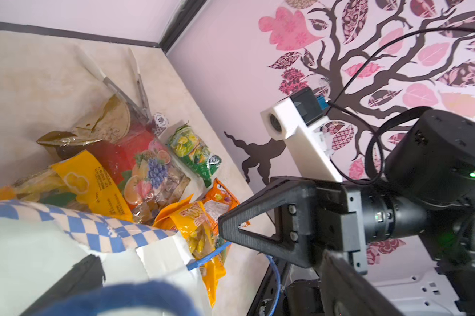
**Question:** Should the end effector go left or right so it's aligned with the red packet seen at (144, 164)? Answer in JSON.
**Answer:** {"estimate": "left"}

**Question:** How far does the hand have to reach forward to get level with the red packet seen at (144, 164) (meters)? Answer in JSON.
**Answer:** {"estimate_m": 0.318}

